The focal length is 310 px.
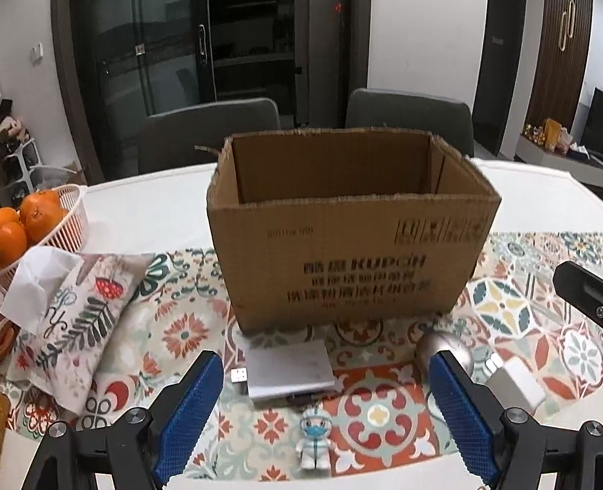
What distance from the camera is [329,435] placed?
0.21 meters

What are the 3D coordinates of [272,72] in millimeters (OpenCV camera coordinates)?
(-334, -1816, 2823)

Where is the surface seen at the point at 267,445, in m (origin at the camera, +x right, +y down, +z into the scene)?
(-0.031, 0.160, 0.207)

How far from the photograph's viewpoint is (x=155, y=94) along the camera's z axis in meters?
1.30

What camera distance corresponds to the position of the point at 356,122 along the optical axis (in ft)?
2.50

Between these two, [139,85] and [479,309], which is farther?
[139,85]

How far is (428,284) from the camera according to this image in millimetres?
262

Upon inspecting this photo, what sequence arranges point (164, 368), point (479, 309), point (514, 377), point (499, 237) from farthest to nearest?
point (499, 237), point (479, 309), point (164, 368), point (514, 377)

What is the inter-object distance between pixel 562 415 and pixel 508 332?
118 millimetres

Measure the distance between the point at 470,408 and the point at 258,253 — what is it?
0.18 metres

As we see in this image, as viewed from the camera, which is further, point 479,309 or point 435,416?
point 479,309

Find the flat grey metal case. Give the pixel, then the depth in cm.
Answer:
(288, 369), 24.5 cm

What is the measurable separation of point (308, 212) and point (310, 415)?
0.15 m

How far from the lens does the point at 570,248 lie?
377 millimetres

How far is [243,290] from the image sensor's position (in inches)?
9.87

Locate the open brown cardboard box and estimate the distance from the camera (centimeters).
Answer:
(354, 229), 21.5 centimeters

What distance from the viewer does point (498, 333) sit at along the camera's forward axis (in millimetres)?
272

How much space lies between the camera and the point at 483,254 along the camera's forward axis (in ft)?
1.22

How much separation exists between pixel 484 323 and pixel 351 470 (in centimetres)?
21.2
